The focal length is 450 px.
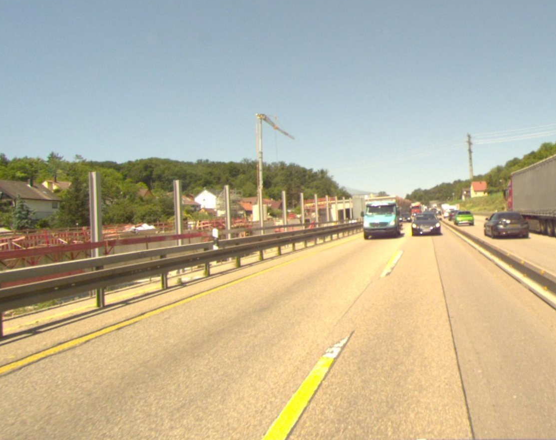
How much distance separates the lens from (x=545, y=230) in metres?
20.8

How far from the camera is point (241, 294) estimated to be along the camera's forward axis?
10.5 m

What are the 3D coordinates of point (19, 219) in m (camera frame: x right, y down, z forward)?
(-41.81, -0.34, 97.58)

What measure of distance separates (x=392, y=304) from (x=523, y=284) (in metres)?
2.70

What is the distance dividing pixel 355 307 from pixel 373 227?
18.2 meters

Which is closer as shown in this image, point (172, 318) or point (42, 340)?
point (42, 340)

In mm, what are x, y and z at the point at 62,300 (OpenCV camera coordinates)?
(-3048, 1231, 8416)

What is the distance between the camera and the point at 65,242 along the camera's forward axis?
1863 inches

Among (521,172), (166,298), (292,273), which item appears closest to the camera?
(166,298)

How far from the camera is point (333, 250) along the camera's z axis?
2074 cm

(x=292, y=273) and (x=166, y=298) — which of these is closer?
(x=166, y=298)

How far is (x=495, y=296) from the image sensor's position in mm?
7646

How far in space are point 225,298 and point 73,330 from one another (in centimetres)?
264

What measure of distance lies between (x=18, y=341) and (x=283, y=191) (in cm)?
2876

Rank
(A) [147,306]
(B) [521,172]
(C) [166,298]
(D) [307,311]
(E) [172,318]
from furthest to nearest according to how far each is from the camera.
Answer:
(B) [521,172] > (C) [166,298] > (A) [147,306] > (E) [172,318] > (D) [307,311]

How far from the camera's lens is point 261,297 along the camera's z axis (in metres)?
9.87

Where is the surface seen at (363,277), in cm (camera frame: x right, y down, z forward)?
(223, 146, 1138)

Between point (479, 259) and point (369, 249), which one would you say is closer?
point (479, 259)

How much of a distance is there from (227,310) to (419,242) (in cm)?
1555

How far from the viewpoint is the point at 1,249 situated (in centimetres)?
4141

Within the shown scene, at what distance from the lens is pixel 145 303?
34.2 ft

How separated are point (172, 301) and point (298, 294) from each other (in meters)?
2.55

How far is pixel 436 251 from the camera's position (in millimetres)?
16846
